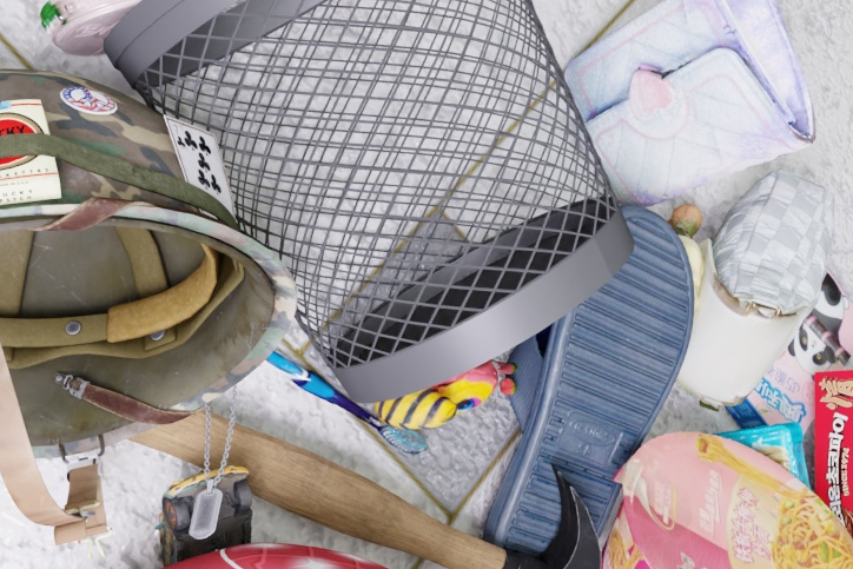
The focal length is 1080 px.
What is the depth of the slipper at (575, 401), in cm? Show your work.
Edges: (664, 219), (504, 546)
Actual size parallel to the image plane ≈ 24.6 cm
Apparent size = √((664 - 504)² + (546 - 219)²) = 364 px
Distance = focal length × actual size / apparent size = 1080 × 24.6 / 364 = 73.0 cm
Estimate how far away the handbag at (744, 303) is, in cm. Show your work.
Edges: (758, 180), (750, 392)
Actual size parallel to the image plane ≈ 15.6 cm
Apparent size = √((758 - 750)² + (392 - 180)²) = 212 px
Distance = focal length × actual size / apparent size = 1080 × 15.6 / 212 = 79.5 cm
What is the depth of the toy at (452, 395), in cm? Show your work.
Edges: (378, 418), (514, 368)
Actual size parallel to the image plane ≈ 8.9 cm
Apparent size = √((514 - 378)² + (418 - 368)²) = 145 px
Distance = focal length × actual size / apparent size = 1080 × 8.9 / 145 = 66.3 cm
